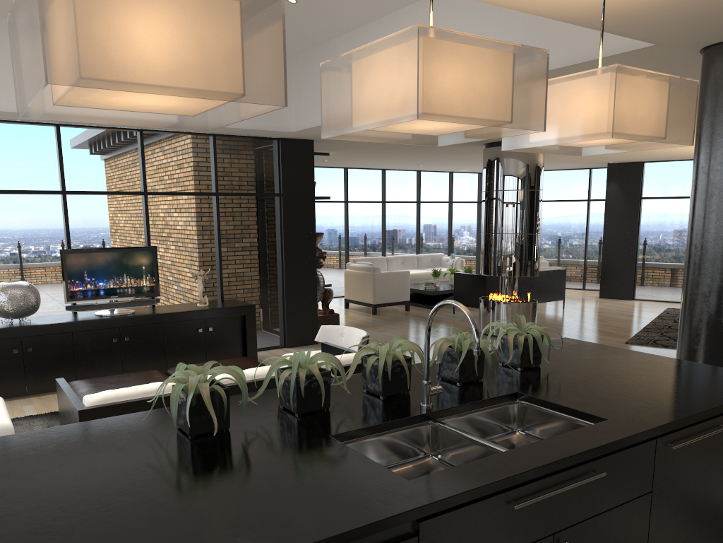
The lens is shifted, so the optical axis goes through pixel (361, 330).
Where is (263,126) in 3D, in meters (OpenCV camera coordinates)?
(-1.13, -2.36, 7.19)

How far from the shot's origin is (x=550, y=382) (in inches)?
104

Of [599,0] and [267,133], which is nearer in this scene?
[599,0]

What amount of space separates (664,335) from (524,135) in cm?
746

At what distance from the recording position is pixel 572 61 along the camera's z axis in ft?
13.5

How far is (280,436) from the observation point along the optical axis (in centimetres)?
203

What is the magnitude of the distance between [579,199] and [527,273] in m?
6.43

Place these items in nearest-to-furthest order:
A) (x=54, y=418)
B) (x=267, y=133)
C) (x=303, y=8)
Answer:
1. (x=54, y=418)
2. (x=303, y=8)
3. (x=267, y=133)

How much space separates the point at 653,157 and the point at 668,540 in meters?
10.7

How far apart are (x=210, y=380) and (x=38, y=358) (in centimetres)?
489

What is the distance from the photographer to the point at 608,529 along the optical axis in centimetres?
202

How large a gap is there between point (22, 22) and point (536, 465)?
1.72 meters

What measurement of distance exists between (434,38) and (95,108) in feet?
3.17

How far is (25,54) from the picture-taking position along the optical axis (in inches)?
56.6

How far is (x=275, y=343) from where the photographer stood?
27.6 feet

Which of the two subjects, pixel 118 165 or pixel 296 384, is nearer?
pixel 296 384

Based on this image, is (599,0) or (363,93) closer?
(363,93)

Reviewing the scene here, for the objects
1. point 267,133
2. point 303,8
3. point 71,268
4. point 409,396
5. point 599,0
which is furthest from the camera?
point 267,133

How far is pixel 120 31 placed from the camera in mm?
1313

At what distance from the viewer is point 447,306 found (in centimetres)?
1208

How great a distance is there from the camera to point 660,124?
2.41m

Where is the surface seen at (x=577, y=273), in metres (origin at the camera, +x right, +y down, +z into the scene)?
(5.03, -1.35, 14.48)

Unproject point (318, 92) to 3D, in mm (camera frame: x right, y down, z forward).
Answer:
(-475, -2613, 6821)
